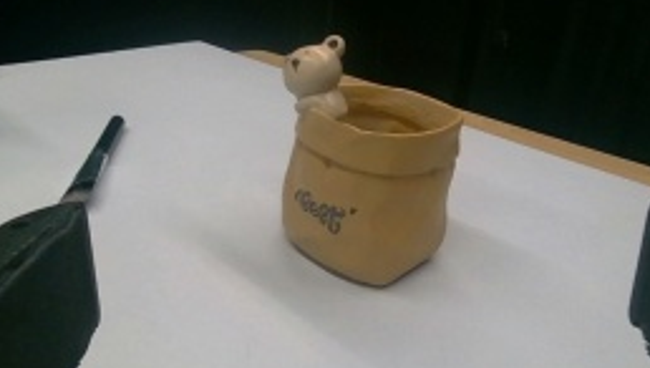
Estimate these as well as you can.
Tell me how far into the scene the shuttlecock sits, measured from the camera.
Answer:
not visible
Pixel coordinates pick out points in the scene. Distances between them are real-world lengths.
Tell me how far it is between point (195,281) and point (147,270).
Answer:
roughly 2.5 centimetres
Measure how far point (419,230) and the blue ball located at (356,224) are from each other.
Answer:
not in the image
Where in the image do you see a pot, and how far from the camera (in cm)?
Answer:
(371,192), 23.9 centimetres
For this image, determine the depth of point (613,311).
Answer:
roughly 25.7 centimetres
